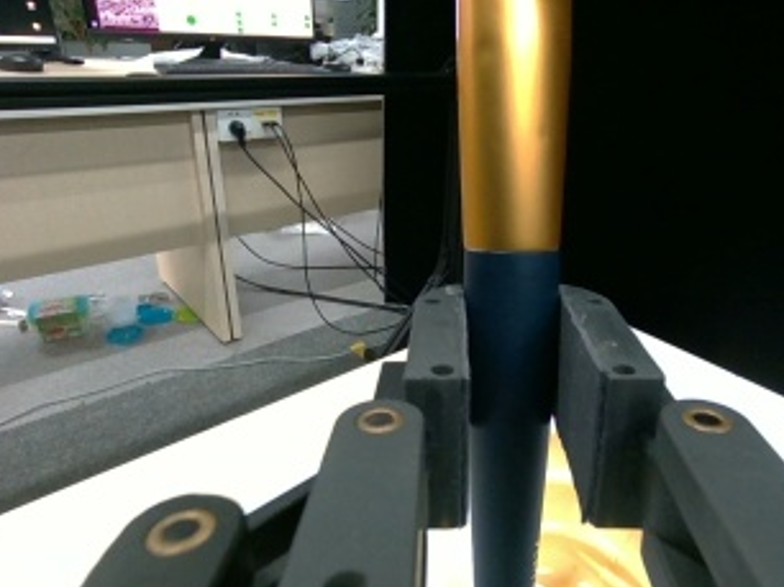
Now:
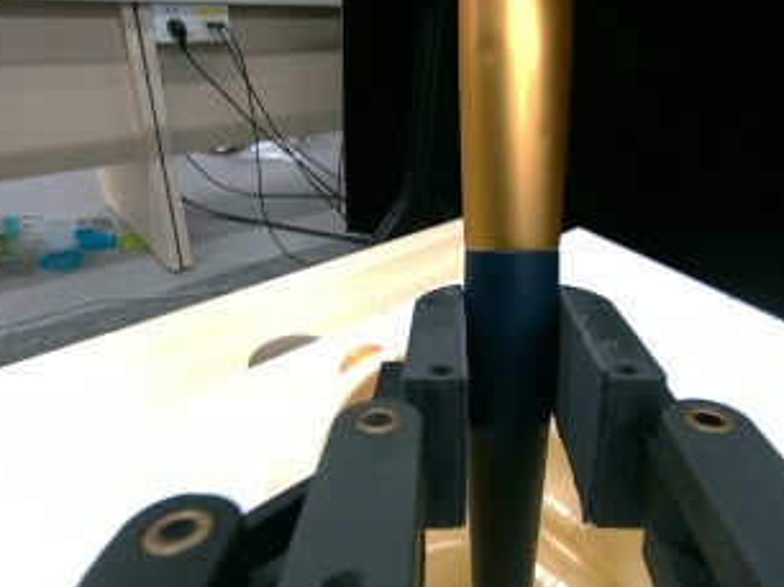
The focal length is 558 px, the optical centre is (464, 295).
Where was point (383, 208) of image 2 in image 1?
[419, 282]
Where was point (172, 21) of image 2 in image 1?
[233, 123]
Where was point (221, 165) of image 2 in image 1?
[265, 240]
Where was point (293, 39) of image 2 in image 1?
[336, 131]
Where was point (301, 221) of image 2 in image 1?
[340, 292]
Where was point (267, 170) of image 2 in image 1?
[312, 246]
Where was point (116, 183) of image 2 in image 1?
[173, 262]
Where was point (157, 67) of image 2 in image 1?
[219, 162]
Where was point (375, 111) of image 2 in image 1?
[412, 193]
